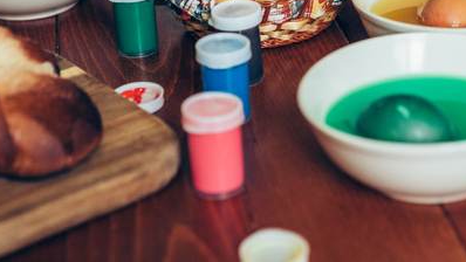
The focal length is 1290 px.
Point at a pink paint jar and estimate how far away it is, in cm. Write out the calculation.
Location: (214, 143)
Opposite edges: (210, 91), (220, 199)
Size in pixels = sqrt((220 - 210)**2 + (199 - 91)**2) = 108 px
Real size ~ 6.0 cm
Depth = focal length * real size / size in pixels = 1290 * 6.0 / 108 = 71.7 cm
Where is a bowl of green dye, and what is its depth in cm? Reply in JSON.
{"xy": [457, 87], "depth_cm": 74.5}
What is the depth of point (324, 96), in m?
0.73
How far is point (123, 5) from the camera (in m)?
0.86
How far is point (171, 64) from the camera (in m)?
0.86
